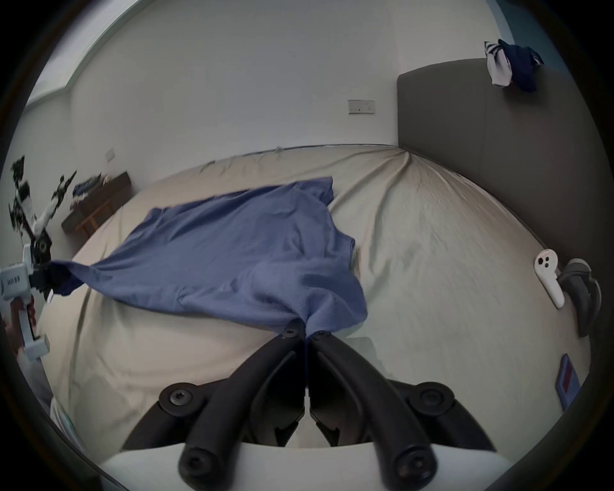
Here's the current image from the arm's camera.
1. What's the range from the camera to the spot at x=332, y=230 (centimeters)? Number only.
28.2
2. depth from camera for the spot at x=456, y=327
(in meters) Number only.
0.152
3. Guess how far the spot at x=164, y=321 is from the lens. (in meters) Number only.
0.195
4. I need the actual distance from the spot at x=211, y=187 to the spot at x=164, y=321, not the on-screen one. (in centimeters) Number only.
57.1
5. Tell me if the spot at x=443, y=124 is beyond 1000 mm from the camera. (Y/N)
N.
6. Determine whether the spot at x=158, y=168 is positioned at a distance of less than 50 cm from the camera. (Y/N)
N.
